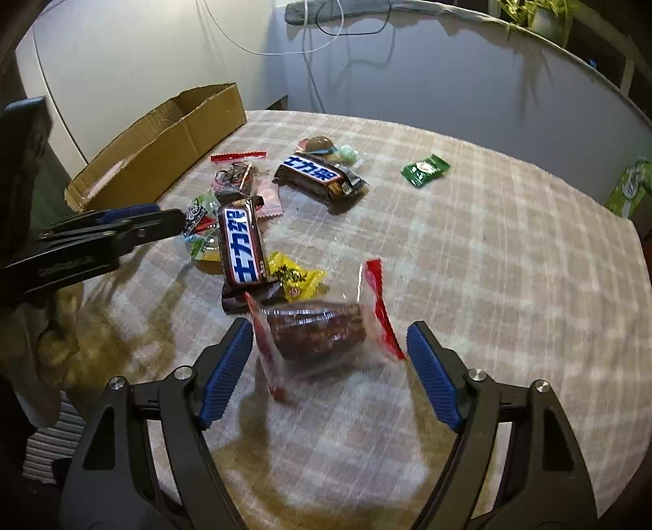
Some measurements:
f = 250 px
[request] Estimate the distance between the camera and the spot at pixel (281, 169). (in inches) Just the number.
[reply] 8.2
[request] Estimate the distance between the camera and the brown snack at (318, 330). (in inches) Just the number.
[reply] 4.5
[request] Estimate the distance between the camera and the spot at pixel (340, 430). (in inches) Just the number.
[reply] 4.2
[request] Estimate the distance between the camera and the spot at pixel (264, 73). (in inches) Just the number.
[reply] 22.1
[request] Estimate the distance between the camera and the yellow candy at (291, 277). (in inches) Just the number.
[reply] 6.0
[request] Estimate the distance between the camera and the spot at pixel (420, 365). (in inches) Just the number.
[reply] 3.6
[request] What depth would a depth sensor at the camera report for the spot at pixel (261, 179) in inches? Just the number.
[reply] 8.7
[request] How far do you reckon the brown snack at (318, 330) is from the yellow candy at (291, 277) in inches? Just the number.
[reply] 1.9
